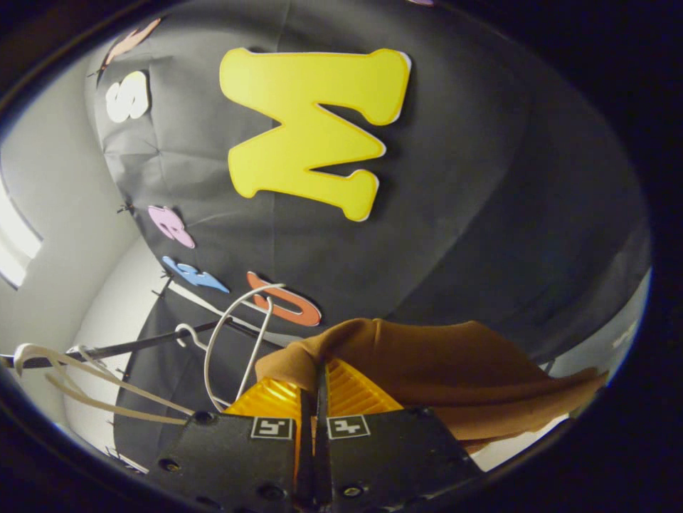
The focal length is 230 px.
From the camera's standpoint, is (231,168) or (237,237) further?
(237,237)

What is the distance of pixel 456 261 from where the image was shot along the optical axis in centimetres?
41.0

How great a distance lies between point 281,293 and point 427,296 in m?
0.422

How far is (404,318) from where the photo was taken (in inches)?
23.07

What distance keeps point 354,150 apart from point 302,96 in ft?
0.408

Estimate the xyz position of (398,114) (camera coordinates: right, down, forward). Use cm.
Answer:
(8.7, -21.9, 25.0)

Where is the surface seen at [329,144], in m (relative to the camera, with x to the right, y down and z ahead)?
(-0.013, -0.193, 0.308)

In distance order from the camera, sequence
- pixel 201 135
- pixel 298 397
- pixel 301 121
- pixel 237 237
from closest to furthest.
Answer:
pixel 298 397, pixel 301 121, pixel 201 135, pixel 237 237

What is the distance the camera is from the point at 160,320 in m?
0.918

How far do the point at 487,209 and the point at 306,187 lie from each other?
1.033 feet

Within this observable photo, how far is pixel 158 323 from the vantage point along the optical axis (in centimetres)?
90.4

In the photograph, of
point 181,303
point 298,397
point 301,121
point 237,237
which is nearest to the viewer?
point 298,397

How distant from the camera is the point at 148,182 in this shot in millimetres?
492

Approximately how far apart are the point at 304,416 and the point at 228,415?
0.031 meters

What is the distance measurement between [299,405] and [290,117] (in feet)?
1.240

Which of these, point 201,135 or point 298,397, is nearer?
point 298,397

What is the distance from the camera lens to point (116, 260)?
129.1 centimetres

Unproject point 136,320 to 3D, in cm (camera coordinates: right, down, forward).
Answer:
(-141.0, 50.9, 105.5)

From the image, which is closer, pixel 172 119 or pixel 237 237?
pixel 172 119

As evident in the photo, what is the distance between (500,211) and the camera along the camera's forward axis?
30.8 centimetres

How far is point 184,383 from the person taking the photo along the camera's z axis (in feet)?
2.649

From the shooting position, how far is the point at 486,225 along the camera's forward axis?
335mm

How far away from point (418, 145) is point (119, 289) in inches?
84.41
